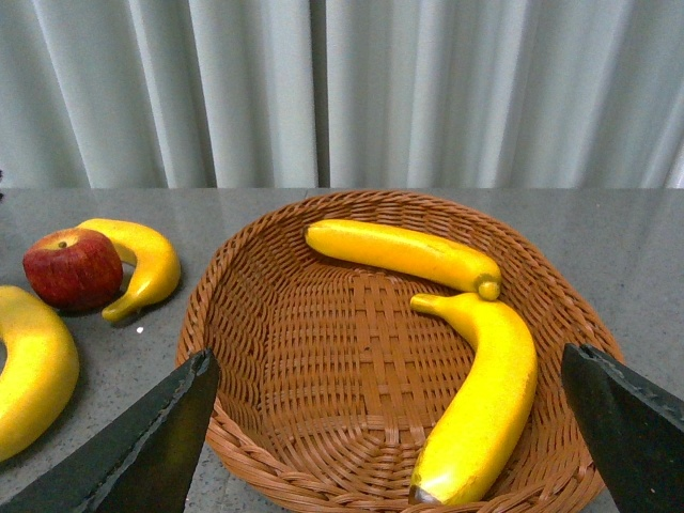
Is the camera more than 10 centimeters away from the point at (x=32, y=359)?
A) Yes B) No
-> A
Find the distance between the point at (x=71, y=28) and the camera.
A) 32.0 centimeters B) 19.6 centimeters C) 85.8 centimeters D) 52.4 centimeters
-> D
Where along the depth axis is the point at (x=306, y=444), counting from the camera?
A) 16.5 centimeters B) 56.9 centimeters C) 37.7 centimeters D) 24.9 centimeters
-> D
